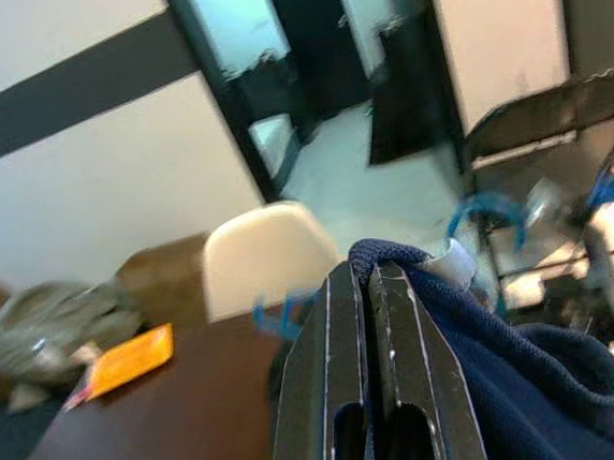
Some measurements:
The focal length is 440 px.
Point (451, 271) is how far from the camera?
Its depth is about 0.111 m.
Point (610, 110) is how far from the camera?
Its depth is about 0.935 m.
Point (495, 442) is how far from the camera?
Its depth is about 0.095 m.
Point (495, 409) is how far from the camera?
Its depth is about 0.098 m.
Point (610, 399) is how far from the camera?
Its depth is about 0.123 m.
